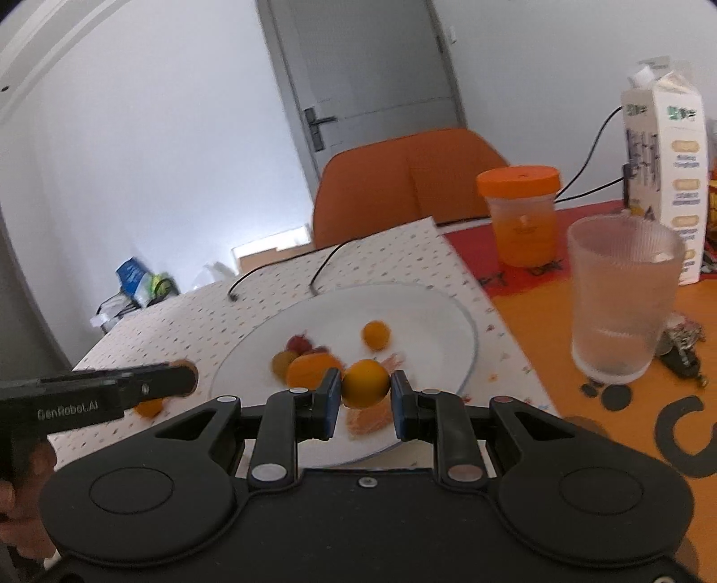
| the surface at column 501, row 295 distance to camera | 32.3 cm. |
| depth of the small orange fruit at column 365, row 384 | 12.7 cm. |
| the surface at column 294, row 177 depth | 162.8 cm. |
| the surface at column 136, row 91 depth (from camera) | 129.2 cm. |
